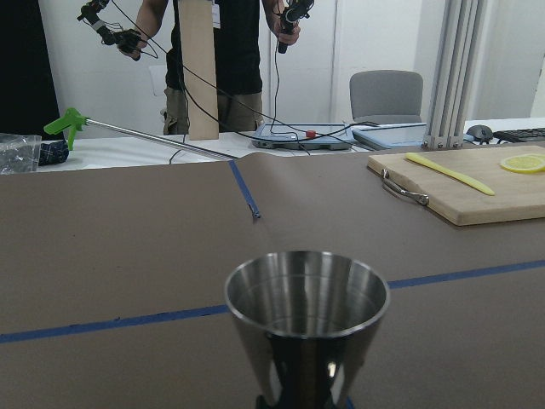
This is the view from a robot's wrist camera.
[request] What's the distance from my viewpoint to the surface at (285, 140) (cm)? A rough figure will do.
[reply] 112 cm
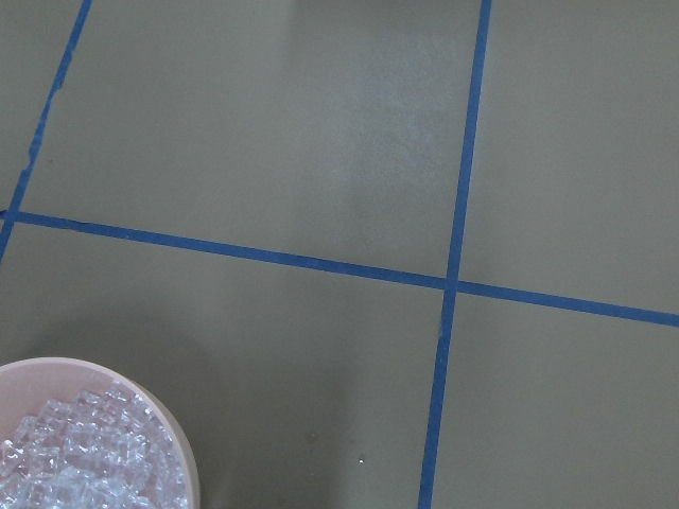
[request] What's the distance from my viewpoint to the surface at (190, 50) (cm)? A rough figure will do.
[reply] 49 cm
